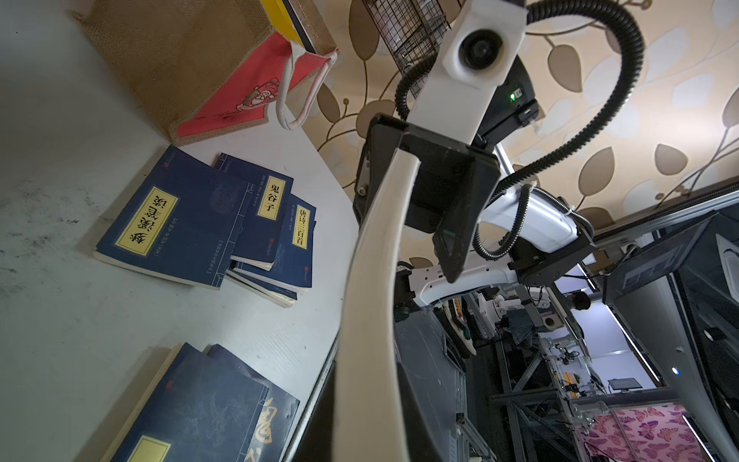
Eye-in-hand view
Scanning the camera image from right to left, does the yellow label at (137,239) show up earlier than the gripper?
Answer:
no
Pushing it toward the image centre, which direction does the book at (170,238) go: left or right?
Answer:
right
